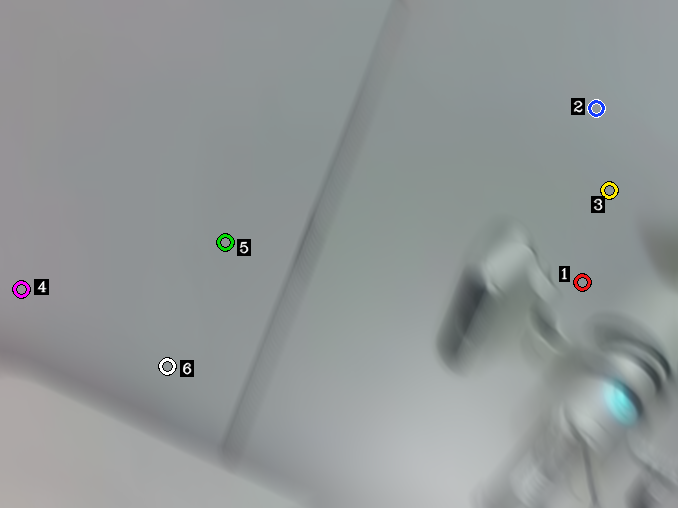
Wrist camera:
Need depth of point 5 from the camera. 0.923 m.
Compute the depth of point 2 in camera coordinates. 0.855 m.
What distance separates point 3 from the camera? 0.855 m.
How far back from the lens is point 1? 0.861 m.
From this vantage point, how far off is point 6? 0.935 m.
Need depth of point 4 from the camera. 0.963 m.
